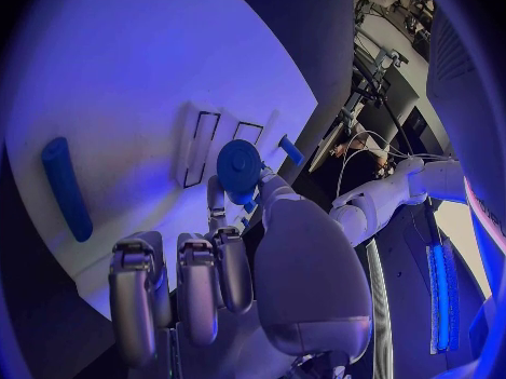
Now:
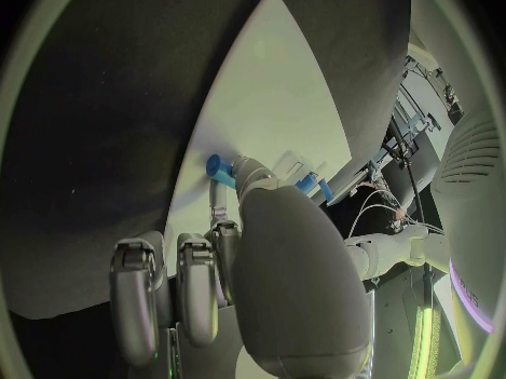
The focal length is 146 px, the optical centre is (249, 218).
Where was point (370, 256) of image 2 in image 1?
[366, 211]
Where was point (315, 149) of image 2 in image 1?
[245, 89]
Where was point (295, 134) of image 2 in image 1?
[177, 69]
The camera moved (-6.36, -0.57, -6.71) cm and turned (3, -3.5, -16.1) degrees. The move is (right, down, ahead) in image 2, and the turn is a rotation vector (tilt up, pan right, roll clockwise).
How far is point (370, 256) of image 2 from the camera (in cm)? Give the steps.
In image 1: (366, 211)
Lens distortion: too large to triangulate
Depth by eye: about 32.7 cm
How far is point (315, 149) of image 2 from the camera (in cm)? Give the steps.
In image 1: (245, 89)
Lens distortion: too large to triangulate
Depth by eye: about 18.1 cm
